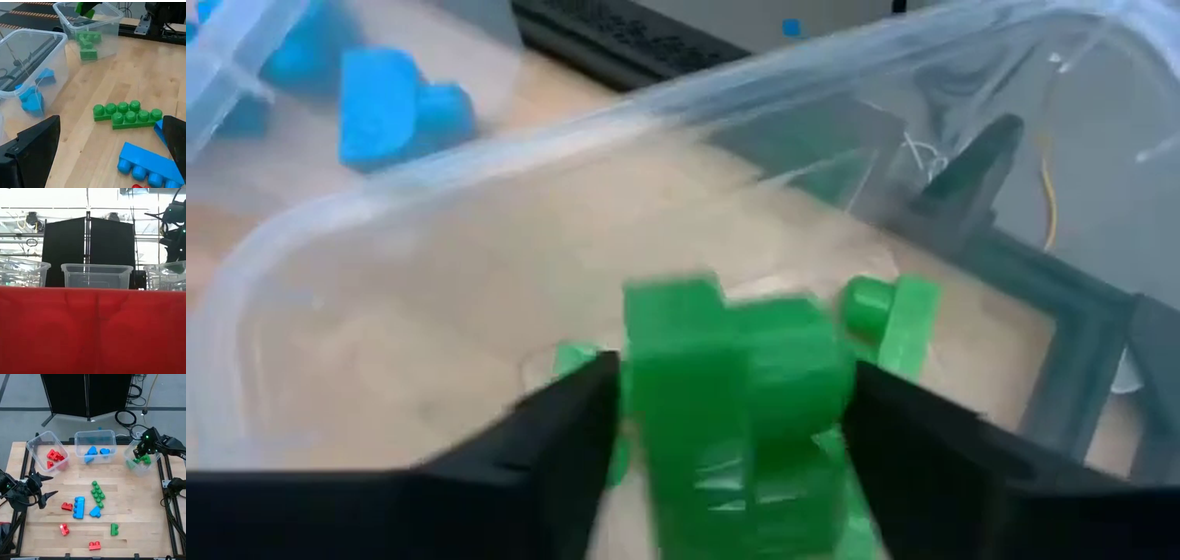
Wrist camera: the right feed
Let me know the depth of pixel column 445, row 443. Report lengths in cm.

24.8 centimetres

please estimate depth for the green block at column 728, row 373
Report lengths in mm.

84 millimetres

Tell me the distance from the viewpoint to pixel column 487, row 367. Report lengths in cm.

25.7 centimetres

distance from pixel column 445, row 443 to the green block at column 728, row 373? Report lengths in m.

0.218 metres

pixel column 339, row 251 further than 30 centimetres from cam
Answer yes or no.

no

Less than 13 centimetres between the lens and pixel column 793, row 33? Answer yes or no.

no

